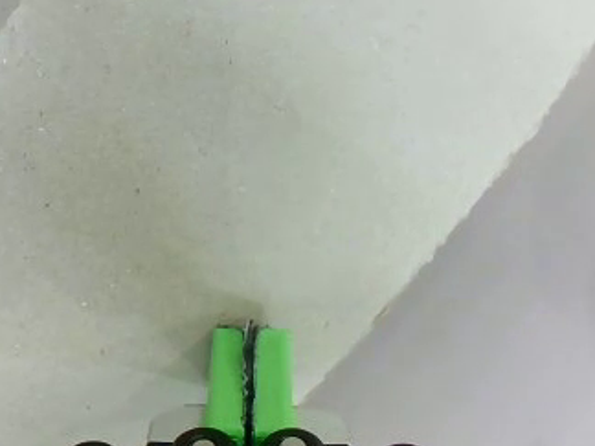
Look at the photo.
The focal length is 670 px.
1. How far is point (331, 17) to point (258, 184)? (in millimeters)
37 millimetres
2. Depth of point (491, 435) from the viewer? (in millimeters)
299 millimetres
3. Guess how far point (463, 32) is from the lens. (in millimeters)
136 millimetres
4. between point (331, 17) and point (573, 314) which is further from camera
Point (573, 314)
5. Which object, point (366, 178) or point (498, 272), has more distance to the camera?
Point (498, 272)
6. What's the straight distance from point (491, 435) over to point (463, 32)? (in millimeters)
223 millimetres
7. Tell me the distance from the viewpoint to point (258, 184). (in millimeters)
135 millimetres
